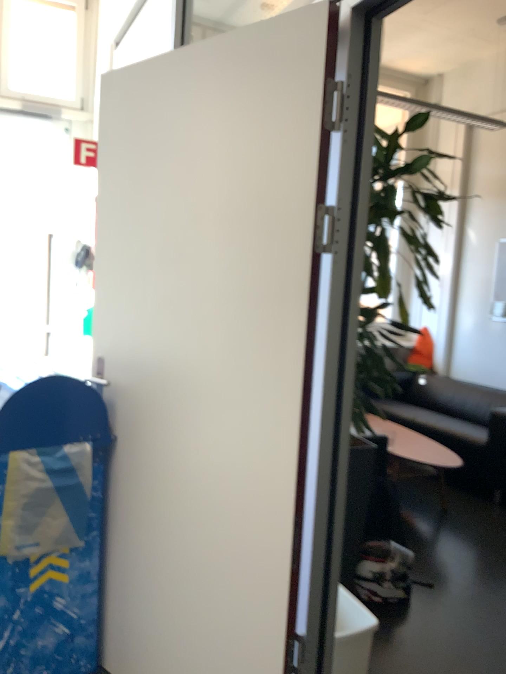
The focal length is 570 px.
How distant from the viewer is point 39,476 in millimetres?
1792

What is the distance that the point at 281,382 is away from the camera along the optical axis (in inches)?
58.2

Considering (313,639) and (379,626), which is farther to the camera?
(379,626)

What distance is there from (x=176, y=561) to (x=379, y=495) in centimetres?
130

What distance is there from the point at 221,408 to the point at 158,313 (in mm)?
386

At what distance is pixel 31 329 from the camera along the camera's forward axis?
450 cm

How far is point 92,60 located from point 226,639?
426 centimetres

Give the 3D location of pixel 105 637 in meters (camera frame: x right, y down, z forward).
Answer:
(-0.52, 1.06, 2.01)

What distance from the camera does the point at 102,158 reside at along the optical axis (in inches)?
77.7

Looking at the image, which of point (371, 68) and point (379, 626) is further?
point (379, 626)

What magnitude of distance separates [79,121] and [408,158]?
303 cm

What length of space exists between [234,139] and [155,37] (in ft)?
6.47

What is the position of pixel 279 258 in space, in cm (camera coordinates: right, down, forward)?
(7, -20, 147)

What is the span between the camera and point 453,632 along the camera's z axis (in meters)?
2.41

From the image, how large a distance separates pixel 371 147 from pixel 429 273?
609 millimetres

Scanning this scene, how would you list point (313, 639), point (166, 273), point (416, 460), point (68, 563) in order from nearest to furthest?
point (313, 639) < point (166, 273) < point (68, 563) < point (416, 460)

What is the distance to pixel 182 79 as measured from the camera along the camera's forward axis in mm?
1690

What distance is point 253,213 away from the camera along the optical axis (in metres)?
1.53

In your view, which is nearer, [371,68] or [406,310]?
[371,68]

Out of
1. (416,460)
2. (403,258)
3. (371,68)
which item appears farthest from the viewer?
(416,460)

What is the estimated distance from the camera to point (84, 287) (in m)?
4.58

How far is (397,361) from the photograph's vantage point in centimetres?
235

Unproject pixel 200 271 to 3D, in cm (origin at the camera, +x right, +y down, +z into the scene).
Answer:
(-16, -19, 166)
